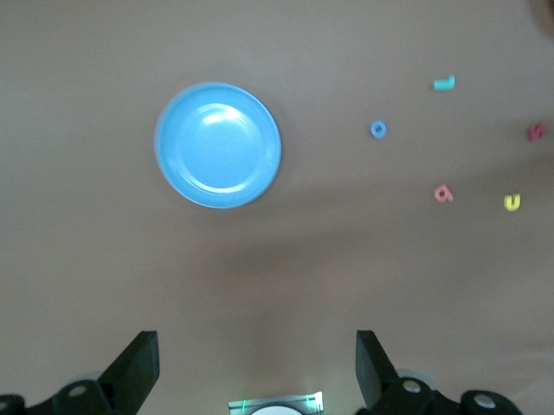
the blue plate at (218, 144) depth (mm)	552
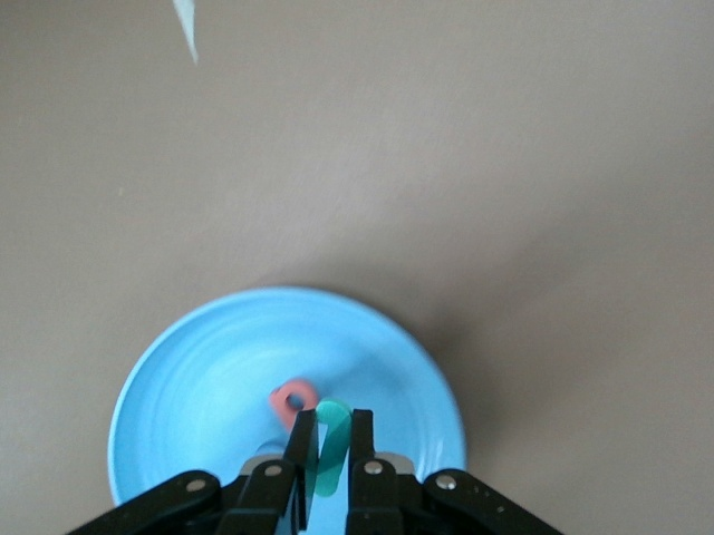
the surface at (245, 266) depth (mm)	253
